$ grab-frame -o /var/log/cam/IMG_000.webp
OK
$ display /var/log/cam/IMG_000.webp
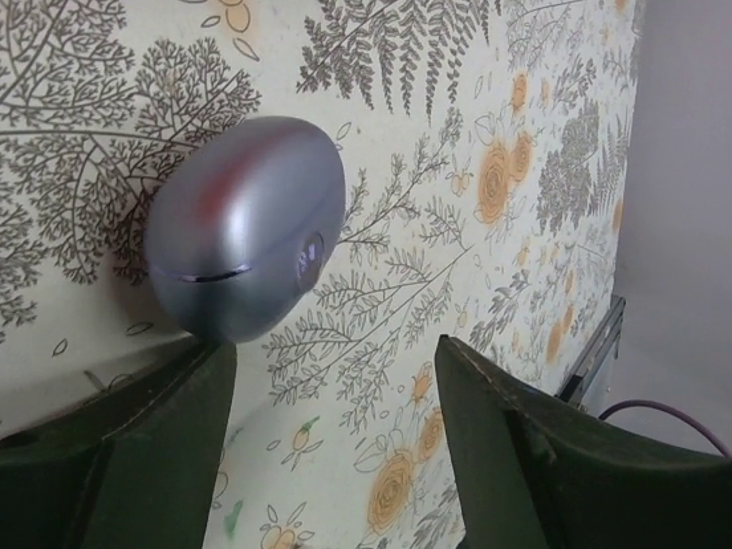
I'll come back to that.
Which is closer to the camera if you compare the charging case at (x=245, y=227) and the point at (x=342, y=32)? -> charging case at (x=245, y=227)
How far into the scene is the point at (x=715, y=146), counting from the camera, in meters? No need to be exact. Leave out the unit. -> 0.58
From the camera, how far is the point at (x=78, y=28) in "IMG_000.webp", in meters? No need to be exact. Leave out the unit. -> 0.10
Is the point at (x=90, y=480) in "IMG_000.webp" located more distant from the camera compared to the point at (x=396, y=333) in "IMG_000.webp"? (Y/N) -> N
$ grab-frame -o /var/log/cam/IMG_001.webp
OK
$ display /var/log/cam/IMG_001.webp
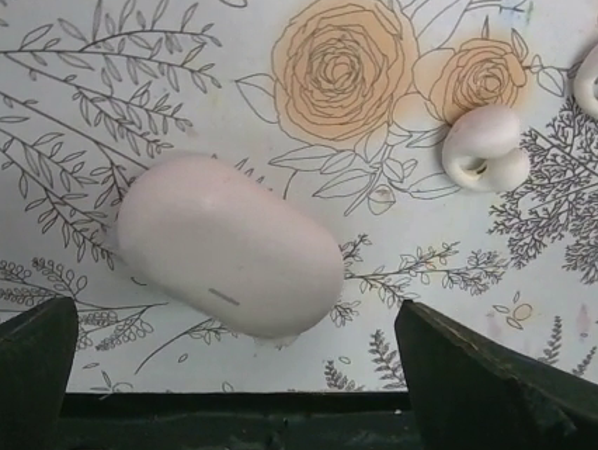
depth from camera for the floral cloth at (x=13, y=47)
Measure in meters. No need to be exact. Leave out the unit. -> 0.13
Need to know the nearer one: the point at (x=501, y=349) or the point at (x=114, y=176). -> point at (x=501, y=349)
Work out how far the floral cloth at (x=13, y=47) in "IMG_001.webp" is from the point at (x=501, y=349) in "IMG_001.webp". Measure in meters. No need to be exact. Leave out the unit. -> 0.13
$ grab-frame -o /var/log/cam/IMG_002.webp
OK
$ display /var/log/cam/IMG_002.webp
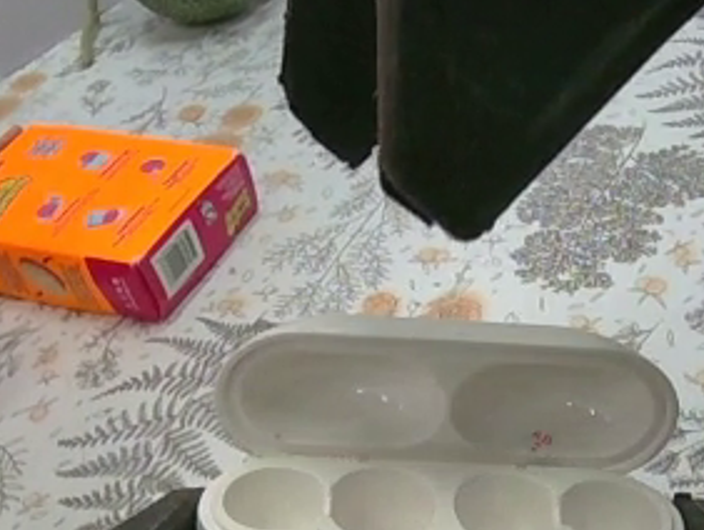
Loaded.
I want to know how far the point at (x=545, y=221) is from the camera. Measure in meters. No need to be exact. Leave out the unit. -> 0.53
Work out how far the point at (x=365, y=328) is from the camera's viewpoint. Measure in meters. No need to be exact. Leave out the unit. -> 0.14
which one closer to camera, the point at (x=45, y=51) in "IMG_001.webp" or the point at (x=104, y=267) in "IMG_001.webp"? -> point at (x=45, y=51) in "IMG_001.webp"
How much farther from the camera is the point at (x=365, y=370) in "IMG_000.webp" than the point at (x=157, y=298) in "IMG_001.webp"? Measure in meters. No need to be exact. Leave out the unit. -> 0.05
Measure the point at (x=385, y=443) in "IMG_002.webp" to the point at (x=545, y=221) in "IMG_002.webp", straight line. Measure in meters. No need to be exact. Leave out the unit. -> 0.40
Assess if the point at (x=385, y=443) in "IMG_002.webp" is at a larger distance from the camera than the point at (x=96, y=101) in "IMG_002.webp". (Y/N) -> N
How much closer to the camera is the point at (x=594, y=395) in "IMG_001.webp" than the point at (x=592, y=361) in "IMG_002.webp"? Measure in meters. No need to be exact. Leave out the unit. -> 0.05
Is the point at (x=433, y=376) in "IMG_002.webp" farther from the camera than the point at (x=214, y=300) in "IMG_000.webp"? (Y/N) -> Y
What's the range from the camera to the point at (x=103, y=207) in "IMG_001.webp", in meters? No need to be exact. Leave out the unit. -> 0.15
